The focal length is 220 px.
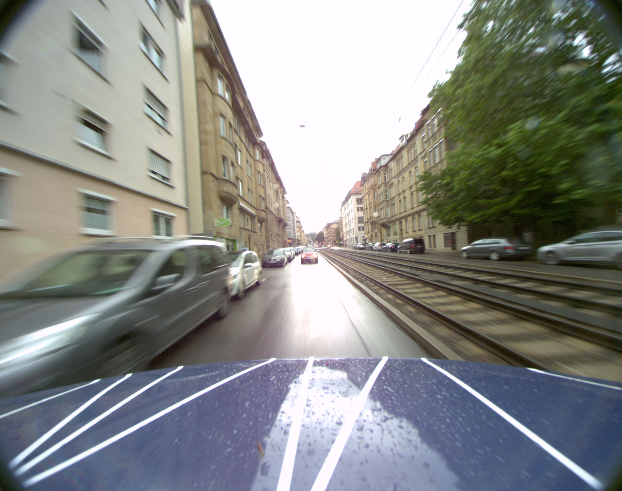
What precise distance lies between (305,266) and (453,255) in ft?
46.2

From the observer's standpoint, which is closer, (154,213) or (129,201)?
(129,201)

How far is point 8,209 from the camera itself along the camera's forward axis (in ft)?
16.3

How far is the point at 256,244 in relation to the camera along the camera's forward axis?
26.3m

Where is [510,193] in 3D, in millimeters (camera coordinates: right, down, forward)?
(13316, -3645, 14681)

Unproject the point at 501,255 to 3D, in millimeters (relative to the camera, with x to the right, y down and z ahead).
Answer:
(11442, 442, 13192)

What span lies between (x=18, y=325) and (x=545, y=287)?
10620mm

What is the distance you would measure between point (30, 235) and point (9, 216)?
21.4 inches

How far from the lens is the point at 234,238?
19.2 metres

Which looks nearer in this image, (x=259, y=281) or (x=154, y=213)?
(x=259, y=281)

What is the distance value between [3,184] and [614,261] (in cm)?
1887

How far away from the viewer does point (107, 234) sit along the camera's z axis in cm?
746

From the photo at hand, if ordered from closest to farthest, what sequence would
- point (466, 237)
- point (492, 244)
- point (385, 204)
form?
point (492, 244), point (466, 237), point (385, 204)

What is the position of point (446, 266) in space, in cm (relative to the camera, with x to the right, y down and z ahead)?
(693, 97, 1130)

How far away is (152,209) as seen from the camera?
9.53 meters

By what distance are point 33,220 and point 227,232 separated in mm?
12426

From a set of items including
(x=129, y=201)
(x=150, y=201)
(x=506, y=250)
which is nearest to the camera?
(x=129, y=201)

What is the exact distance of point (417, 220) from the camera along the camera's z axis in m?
33.2

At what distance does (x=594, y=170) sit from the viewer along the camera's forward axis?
33.0 feet

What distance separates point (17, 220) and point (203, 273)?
15.8ft

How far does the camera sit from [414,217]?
34.6 metres

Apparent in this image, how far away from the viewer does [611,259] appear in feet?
27.4

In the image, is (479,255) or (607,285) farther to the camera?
(479,255)
